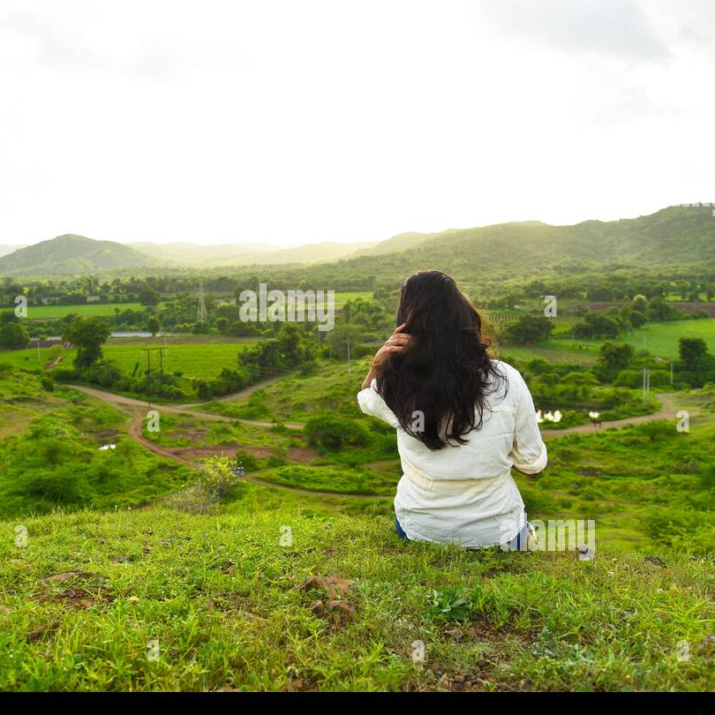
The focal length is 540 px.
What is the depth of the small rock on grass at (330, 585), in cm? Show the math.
Edge pixels: (305, 578), (352, 593)
Real span ≈ 37.4 cm
Span in the image = √((352 - 305)² + (593 - 578)²) = 49 px
Depth = focal length × real span / span in the image = 540 × 37.4 / 49 = 412.2 cm
